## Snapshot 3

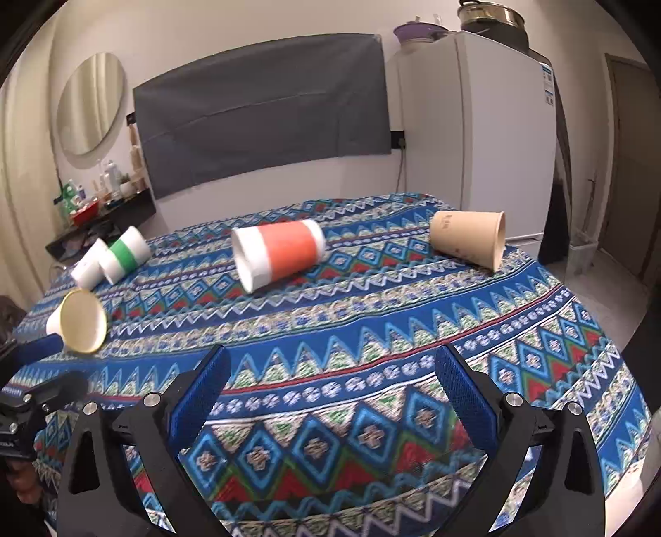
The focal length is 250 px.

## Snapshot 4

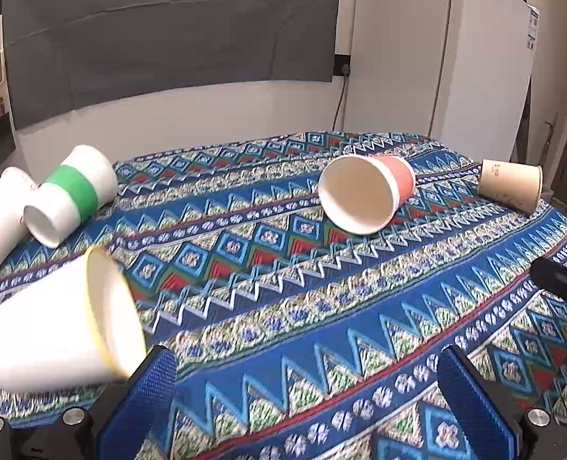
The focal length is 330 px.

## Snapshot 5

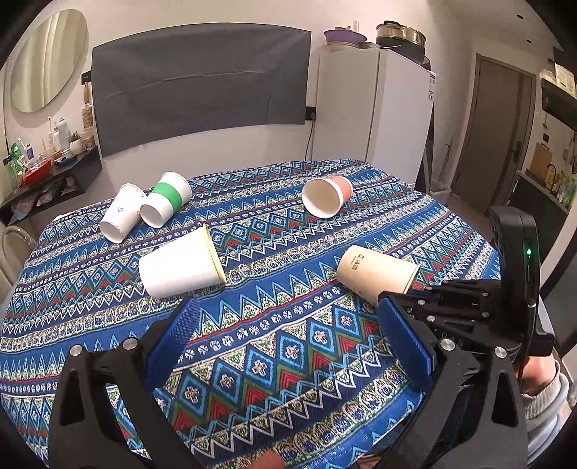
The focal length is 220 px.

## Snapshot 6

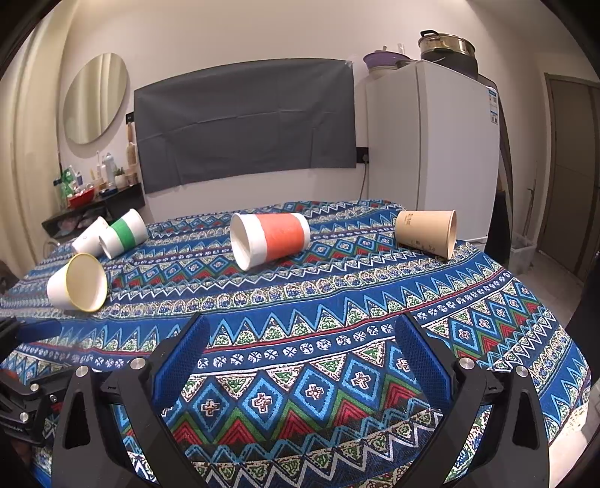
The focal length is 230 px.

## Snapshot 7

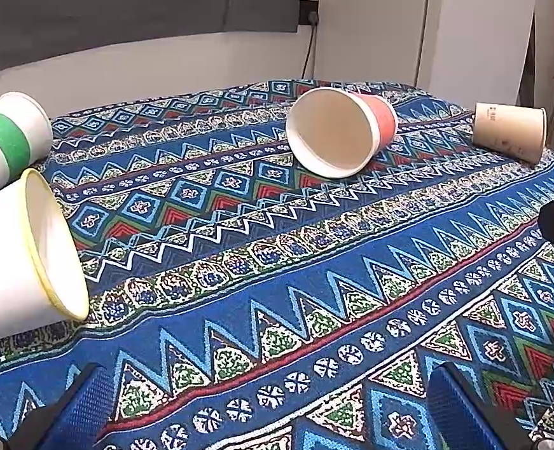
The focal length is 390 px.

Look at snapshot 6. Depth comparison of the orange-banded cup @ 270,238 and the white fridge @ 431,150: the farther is the white fridge.
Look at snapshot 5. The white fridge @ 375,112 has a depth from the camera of 82.7 centimeters.
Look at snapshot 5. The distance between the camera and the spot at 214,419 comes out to 13.6 centimeters.
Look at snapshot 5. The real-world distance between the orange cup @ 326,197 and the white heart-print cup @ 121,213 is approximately 35.9 centimeters.
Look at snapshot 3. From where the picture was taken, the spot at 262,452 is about 12.8 centimeters away.
